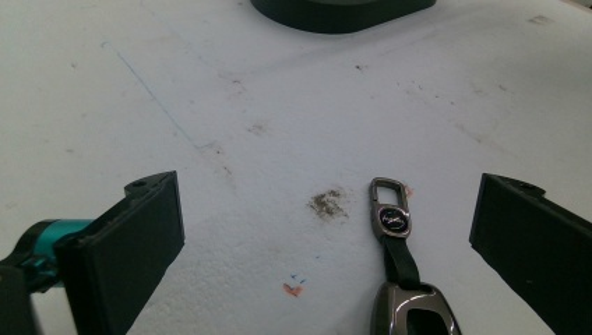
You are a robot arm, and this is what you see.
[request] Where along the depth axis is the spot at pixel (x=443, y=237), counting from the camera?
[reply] ~17.7 centimeters.
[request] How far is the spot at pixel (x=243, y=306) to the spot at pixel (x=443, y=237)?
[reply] ~11.9 centimeters.
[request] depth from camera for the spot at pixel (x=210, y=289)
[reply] ~14.1 centimeters.
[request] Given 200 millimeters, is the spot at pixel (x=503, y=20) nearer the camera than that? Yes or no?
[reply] No.
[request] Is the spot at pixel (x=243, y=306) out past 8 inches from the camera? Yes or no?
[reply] No.
